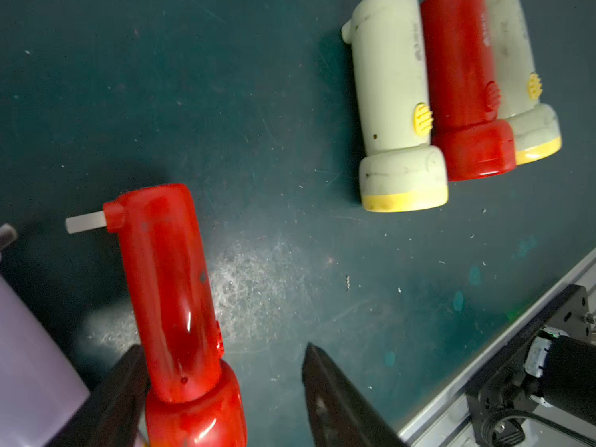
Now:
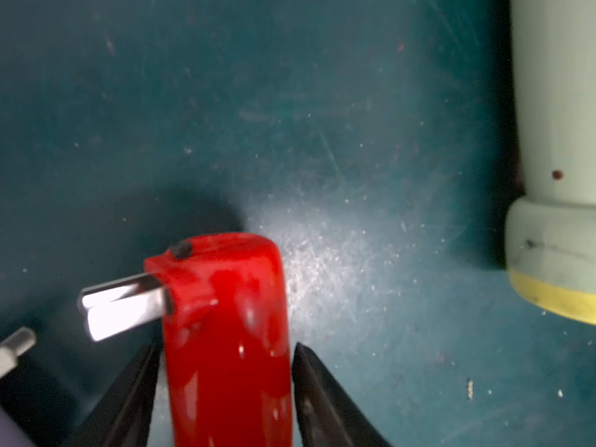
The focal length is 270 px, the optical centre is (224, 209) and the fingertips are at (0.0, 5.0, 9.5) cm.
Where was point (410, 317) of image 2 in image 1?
[311, 229]
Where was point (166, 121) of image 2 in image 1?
[167, 82]
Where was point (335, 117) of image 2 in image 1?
[265, 98]
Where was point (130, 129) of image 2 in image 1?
[144, 84]
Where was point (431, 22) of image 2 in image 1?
[315, 55]
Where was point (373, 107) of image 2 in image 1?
[286, 95]
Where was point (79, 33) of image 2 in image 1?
[118, 22]
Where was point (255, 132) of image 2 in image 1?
[219, 98]
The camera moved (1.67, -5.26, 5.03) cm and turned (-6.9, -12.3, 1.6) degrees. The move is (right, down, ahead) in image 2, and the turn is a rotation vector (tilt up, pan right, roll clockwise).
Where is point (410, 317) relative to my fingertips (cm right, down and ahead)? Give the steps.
Match in image 1: (311, 229)
Lens distortion: small
Without the rotation = (311, 229) rotated by (6.9, 12.3, -1.6) degrees = (381, 193)
Shift in y = 193 - 317 = -124 px
Pixels from centre = 193 - 209 = -16 px
Depth = (focal length * move down - pixels from centre * move ahead) / shift = (270 * (-5.26) - (-16) * 5.03) / (-124) = (-1420.2 - (-80.48)) / (-124) = -1339.72 / (-124) = 10.8 cm
Right of the camera ≈ 7.5 cm
Down from the camera ≈ 4.1 cm
Offset = (right, down, depth) - fingertips = (7.5, 4.1, 10.8) - (0.0, 5.0, 9.5) = (7.5, -0.9, 1.3) cm
Between the fingers? no
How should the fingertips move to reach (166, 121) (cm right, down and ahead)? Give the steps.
Match in image 1: (167, 82)
Lens distortion: small, but non-square pixels can throw off triangulation
Depth ≈ 8.8 cm
Right of the camera ≈ -1.9 cm
Down from the camera ≈ -2.7 cm
Offset = (right, down, depth) - fingertips = (-1.9, -2.7, 8.8) - (0.0, 5.0, 9.5) = (-1.9, -7.7, -0.7) cm
Between the fingers? no
